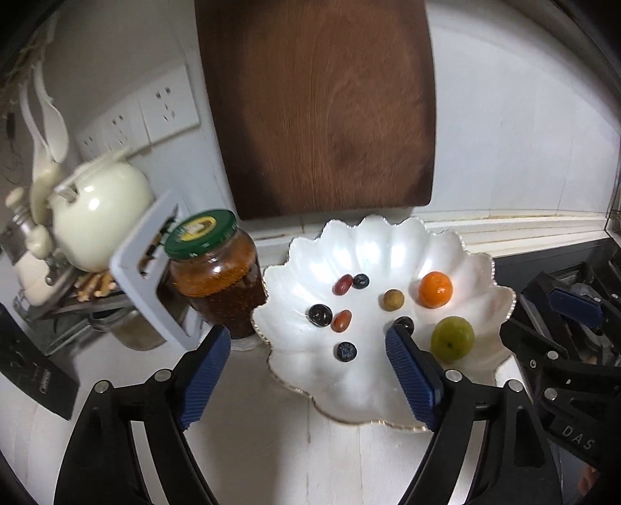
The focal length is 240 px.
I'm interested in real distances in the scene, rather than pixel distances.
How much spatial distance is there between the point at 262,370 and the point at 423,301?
21.1 centimetres

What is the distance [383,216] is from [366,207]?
55 millimetres

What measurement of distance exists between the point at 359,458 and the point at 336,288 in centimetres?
20.8

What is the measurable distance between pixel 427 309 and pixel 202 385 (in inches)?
10.74

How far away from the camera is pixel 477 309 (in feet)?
0.760

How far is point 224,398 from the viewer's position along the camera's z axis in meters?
0.228

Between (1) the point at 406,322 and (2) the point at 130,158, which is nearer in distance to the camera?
(1) the point at 406,322

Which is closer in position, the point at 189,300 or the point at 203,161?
the point at 189,300

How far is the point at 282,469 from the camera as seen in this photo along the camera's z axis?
16.3cm

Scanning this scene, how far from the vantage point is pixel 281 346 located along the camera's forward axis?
222mm

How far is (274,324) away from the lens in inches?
9.41

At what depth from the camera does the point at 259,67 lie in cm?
19.2

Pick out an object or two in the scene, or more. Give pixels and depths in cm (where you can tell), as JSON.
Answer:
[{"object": "dark wooden cutting board", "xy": [322, 109], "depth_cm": 22.6}, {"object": "pale counter", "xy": [272, 439], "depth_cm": 18.9}, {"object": "grey rack", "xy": [151, 272], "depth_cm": 21.3}, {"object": "cream teapot", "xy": [99, 216]}]

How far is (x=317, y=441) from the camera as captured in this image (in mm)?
183

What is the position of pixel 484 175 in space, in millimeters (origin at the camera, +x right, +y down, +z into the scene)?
(289, -144, 291)

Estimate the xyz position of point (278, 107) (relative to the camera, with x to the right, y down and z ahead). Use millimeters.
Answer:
(-33, -175, 225)

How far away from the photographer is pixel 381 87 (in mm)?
204

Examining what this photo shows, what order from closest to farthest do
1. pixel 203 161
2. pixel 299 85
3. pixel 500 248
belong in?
pixel 299 85
pixel 203 161
pixel 500 248
